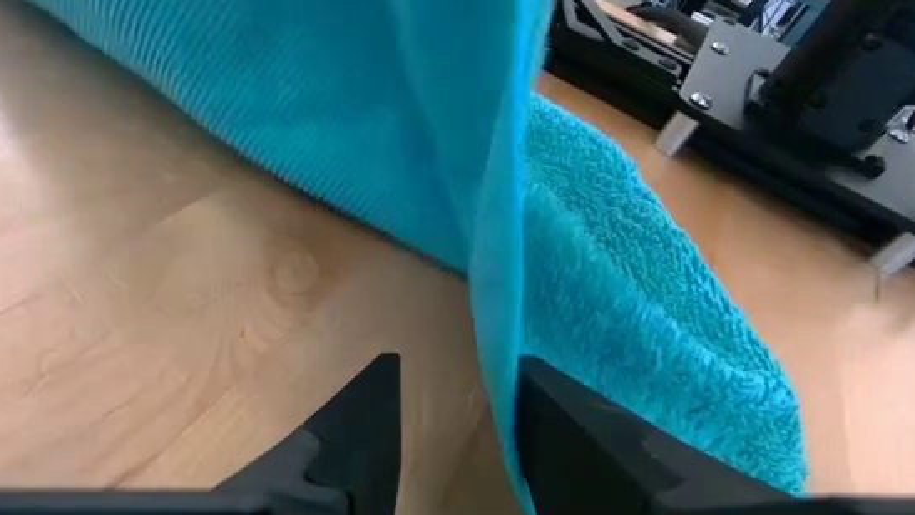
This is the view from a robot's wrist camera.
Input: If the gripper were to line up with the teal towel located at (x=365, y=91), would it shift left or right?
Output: I'd say left.
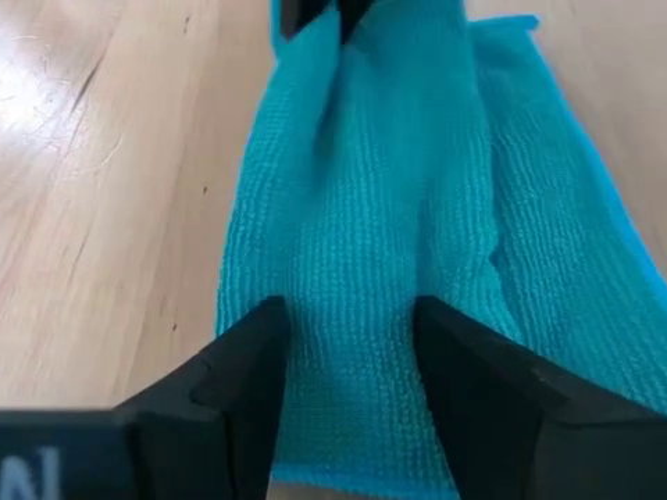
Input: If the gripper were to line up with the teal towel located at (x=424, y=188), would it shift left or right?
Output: I'd say right.
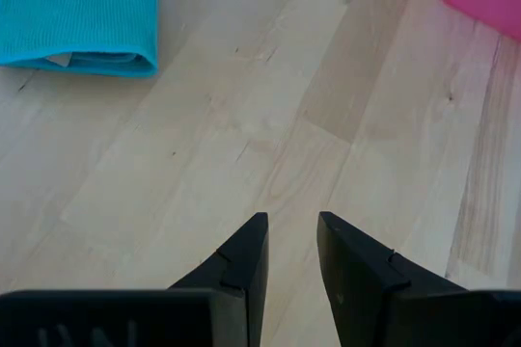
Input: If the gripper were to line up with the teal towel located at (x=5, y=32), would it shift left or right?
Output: I'd say left.
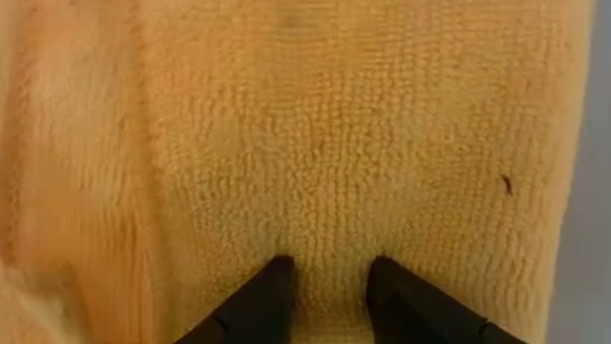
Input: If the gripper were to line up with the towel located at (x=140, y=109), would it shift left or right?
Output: I'd say left.
